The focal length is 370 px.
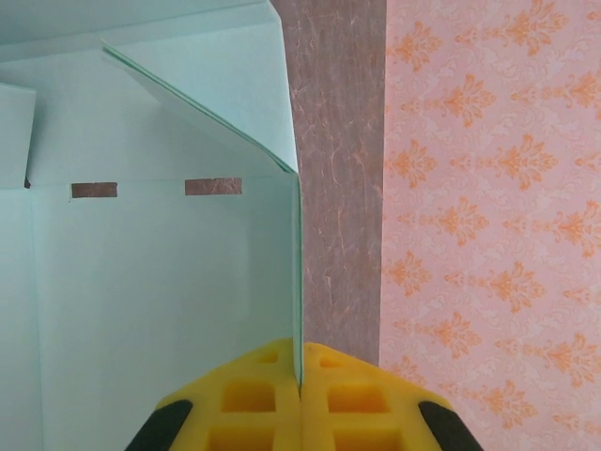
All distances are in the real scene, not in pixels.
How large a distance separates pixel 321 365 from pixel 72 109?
0.127 metres

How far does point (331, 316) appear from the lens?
37.4cm

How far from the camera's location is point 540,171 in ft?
1.305

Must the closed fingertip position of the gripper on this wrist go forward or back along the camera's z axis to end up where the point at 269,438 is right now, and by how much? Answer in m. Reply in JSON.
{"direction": "back", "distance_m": 0.036}

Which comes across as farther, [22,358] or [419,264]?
[419,264]

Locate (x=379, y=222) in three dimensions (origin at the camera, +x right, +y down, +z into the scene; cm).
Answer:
(9.8, 0.0, 47.5)

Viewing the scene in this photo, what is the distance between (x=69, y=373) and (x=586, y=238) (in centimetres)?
45.9

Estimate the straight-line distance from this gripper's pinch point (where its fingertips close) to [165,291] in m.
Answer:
0.066

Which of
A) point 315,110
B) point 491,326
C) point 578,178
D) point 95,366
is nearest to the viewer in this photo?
point 95,366

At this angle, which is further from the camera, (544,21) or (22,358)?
(544,21)

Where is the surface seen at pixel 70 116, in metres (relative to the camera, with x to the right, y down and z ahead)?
(-0.086, -0.039, 0.133)

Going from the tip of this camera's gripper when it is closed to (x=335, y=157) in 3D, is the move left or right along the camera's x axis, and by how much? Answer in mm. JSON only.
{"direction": "right", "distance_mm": 30}

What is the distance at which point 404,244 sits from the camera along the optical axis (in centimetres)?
48.1

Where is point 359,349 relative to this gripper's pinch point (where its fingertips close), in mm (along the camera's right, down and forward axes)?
(66, 119, 351)

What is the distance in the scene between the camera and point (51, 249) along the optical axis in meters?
0.139

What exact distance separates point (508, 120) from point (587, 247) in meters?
0.159

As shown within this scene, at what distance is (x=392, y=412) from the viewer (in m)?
0.061

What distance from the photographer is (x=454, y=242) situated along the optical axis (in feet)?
1.476

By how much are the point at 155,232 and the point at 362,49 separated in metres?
0.349

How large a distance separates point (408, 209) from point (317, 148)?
196 mm

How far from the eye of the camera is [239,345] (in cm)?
12.5

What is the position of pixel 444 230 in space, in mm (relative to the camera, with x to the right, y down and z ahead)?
(174, 10, 454)

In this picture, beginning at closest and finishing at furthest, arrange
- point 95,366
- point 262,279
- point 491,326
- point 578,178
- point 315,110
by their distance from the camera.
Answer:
point 262,279 < point 95,366 < point 315,110 < point 578,178 < point 491,326

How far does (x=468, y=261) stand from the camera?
444 millimetres

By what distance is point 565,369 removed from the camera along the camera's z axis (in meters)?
0.403

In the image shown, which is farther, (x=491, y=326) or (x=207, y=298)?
(x=491, y=326)

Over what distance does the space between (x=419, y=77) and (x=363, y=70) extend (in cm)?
9.0
